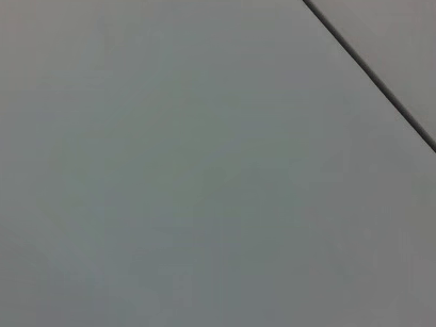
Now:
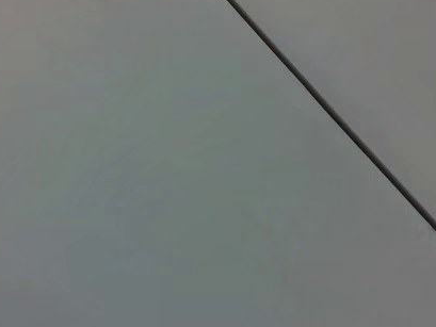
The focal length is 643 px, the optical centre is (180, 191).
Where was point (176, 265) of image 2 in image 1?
[229, 254]
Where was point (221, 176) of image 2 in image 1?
[278, 164]
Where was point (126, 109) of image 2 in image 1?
[183, 93]
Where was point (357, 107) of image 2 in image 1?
[423, 98]
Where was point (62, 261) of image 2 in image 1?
[114, 245]
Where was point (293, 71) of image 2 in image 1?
[356, 60]
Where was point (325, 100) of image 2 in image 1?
[389, 90]
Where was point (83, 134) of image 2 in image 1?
[139, 118]
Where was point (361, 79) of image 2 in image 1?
[428, 69]
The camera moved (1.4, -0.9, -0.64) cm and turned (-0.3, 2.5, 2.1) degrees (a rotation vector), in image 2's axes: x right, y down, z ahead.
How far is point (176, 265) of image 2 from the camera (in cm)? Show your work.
In image 1: (229, 254)
Lens distortion: small
Corrected for the turn = (229, 254) rotated by (0.3, -2.5, -2.1) degrees = (203, 249)
Shift in x = 203 - 176 = 27 px
Pixels from centre = 203 - 180 = 23 px
Depth = (focal length * move right - pixels from centre * move ahead) / shift = (643 * 1.4 - 23 * (-0.64)) / 27 = (900.2 - (-14.72)) / 27 = 914.92 / 27 = 33.9 cm
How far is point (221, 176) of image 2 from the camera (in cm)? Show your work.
In image 1: (278, 164)
Lens distortion: small
Corrected for the turn = (278, 164) rotated by (0.3, -2.5, -2.1) degrees = (248, 158)
Shift in x = 248 - 221 = 27 px
Pixels from centre = 248 - 180 = 68 px
Depth = (focal length * move right - pixels from centre * move ahead) / shift = (643 * 1.4 - 68 * (-0.64)) / 27 = (900.2 - (-43.52)) / 27 = 943.72 / 27 = 35.0 cm
